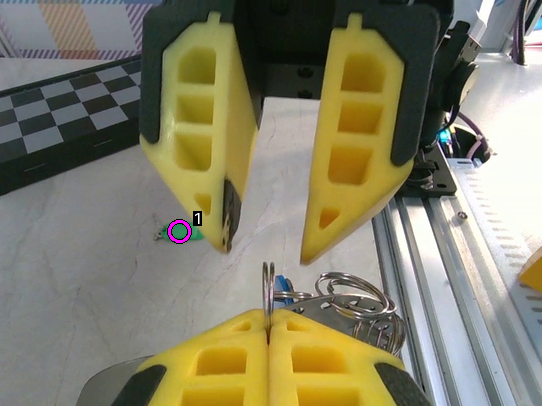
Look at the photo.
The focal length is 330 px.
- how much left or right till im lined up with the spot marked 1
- It comes to 89 millimeters to the left.
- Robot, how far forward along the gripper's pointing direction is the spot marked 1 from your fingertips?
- 228 millimeters from the fingertips.
